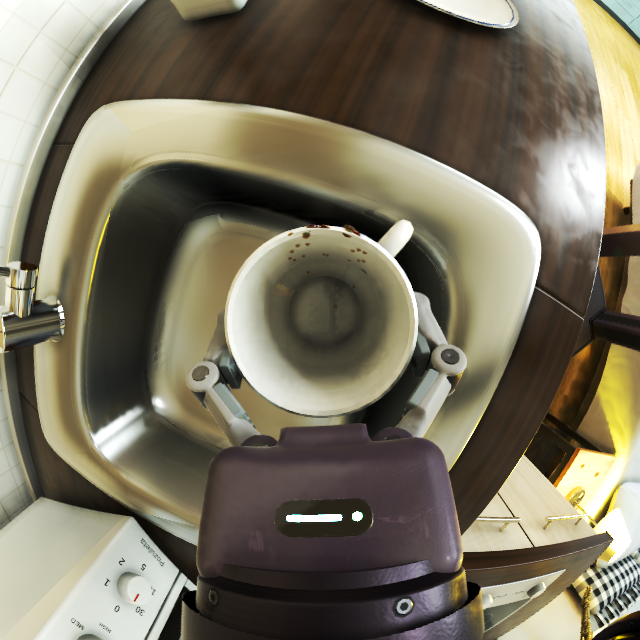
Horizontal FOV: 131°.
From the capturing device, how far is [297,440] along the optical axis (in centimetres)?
6.2

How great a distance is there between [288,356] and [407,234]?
0.080 metres

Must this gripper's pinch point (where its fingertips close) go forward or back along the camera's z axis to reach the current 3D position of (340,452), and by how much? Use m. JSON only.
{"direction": "back", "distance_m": 0.064}

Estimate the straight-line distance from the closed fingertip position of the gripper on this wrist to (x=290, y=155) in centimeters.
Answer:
12.5

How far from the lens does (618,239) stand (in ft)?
1.636

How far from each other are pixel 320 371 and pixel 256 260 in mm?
67

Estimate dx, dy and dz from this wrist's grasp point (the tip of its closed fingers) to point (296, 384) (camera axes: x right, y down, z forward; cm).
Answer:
(-1.1, 2.9, -0.4)

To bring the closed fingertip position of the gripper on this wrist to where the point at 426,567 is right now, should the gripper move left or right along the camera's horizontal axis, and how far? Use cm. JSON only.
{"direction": "right", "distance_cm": 1.8}

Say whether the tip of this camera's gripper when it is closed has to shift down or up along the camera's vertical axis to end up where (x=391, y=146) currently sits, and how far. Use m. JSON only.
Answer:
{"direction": "up", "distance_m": 0.118}

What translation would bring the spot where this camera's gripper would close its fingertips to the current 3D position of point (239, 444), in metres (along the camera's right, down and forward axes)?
(-0.025, 0.039, -0.045)

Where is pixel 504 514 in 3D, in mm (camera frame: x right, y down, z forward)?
(373, 393, 379)

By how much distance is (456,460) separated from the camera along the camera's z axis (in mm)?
198

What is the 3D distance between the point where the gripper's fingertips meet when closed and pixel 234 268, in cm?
24.8

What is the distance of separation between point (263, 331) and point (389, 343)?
0.057 metres

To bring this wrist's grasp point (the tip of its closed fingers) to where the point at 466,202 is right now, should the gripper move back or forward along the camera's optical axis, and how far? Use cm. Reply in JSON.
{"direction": "forward", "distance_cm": 4.8}

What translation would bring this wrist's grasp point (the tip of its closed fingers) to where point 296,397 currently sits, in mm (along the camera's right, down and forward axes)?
(-10, 32, -15)

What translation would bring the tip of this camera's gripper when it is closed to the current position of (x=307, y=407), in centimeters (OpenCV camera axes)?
(-0.6, 3.4, -2.1)

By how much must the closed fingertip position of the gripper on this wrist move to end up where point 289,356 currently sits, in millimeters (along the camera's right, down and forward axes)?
(-16, 20, 18)

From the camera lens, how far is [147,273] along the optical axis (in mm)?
284

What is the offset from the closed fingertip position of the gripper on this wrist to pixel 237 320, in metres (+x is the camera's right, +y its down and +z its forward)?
(-0.032, 0.002, -0.020)
